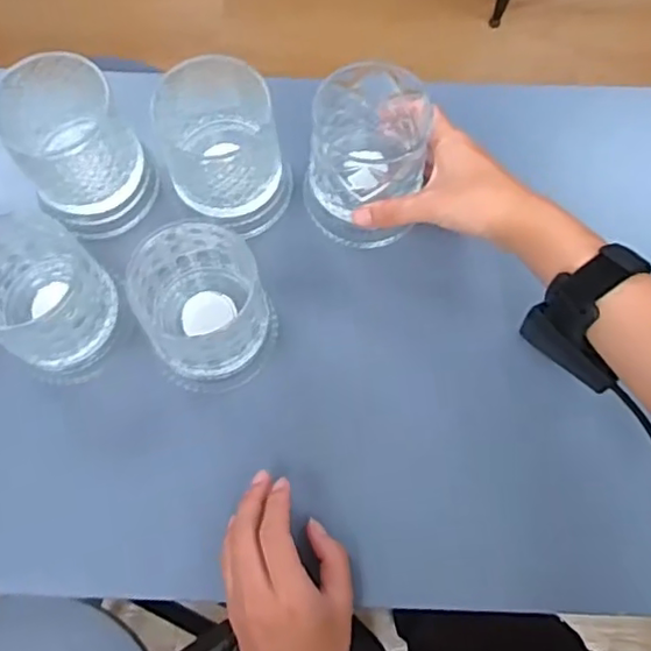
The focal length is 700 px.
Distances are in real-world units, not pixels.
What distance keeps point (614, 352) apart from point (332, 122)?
0.238 metres

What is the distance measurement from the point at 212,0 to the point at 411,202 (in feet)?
5.464

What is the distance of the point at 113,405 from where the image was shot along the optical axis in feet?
1.617

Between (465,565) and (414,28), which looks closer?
(465,565)

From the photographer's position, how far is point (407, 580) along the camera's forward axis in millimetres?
450

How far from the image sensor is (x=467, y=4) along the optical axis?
1.928m

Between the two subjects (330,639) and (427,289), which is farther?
(427,289)

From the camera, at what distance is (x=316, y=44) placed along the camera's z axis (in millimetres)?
1977

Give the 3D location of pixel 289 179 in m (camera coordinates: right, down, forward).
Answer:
(-0.027, -0.107, 0.518)

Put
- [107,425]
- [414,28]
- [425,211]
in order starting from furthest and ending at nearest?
[414,28] → [107,425] → [425,211]

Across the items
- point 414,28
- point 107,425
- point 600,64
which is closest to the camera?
point 107,425

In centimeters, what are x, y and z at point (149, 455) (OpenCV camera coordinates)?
(-12.2, 9.0, 48.7)

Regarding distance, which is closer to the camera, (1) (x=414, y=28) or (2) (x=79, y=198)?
(2) (x=79, y=198)

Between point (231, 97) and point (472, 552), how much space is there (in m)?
0.330

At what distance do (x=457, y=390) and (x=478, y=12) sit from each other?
1734 mm

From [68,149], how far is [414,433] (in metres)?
0.297

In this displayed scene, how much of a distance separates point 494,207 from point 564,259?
0.052m

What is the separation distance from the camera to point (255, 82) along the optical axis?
0.438m

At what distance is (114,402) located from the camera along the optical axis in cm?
49.3

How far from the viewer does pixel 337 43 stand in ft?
6.487

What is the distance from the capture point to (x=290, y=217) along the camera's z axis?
0.526m

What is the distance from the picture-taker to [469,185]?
0.429m

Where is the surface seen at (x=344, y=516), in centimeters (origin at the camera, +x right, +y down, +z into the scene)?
(1.2, 12.5, 46.1)
